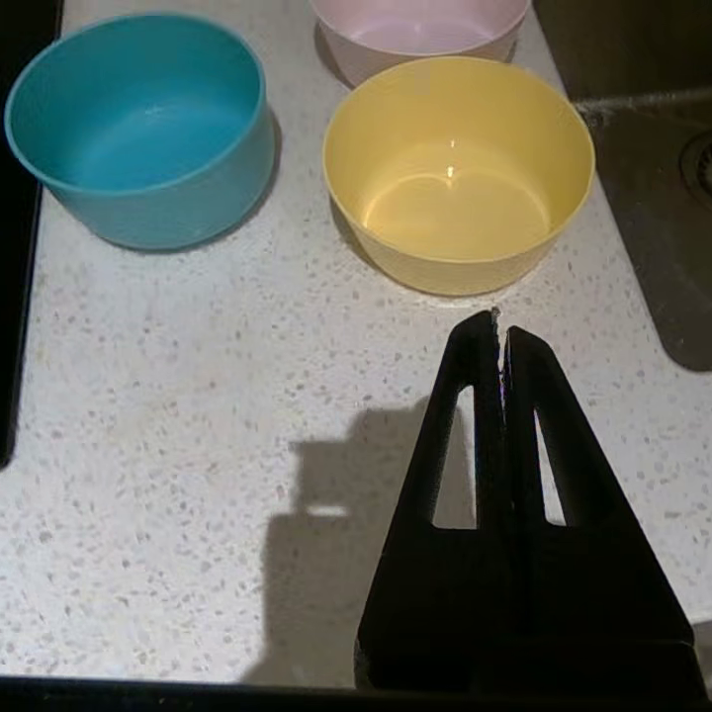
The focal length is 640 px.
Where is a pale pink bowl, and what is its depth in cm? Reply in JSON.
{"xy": [384, 33], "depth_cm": 38.0}
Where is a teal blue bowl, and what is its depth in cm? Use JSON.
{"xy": [137, 117], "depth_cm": 32.4}
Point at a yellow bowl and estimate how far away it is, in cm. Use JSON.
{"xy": [458, 144], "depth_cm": 32.2}
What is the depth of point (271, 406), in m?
0.267
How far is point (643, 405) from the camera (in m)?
0.268
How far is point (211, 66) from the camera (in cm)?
31.0
